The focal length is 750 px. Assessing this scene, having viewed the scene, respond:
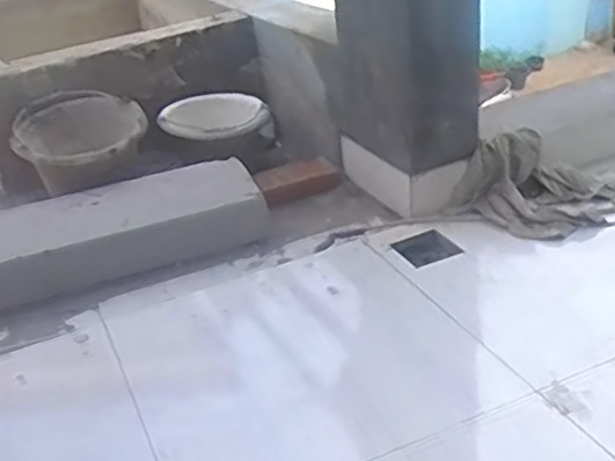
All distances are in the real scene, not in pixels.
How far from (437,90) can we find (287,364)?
528 mm

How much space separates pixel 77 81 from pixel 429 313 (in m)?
1.098

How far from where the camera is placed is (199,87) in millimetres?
1815

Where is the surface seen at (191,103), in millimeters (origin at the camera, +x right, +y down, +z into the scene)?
(-278, -305, 1793)

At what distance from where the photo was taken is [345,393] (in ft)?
3.622

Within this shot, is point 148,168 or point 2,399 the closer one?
point 2,399

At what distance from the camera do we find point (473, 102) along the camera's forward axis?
1.318 metres

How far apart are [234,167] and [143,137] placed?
22.7cm

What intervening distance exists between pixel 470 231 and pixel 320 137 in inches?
16.06

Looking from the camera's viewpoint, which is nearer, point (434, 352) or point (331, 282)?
point (434, 352)

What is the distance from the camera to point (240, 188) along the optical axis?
4.878ft

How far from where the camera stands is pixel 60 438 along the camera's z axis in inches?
40.84

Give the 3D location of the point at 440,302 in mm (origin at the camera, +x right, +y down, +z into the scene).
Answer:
(220, 120, 1254)

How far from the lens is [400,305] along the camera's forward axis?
125.9 cm

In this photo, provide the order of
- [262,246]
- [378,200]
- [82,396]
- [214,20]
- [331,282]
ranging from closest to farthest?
[82,396], [331,282], [262,246], [378,200], [214,20]

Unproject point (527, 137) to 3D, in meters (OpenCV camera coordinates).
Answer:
(0.415, -0.176, 1.442)

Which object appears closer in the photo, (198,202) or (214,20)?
(198,202)

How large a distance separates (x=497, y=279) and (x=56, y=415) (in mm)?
714

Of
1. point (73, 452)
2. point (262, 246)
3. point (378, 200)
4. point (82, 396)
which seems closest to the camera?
point (73, 452)

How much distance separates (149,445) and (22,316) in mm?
485

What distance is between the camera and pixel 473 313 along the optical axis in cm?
120.4

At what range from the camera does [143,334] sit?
122.1 centimetres

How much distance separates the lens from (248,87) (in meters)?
1.822
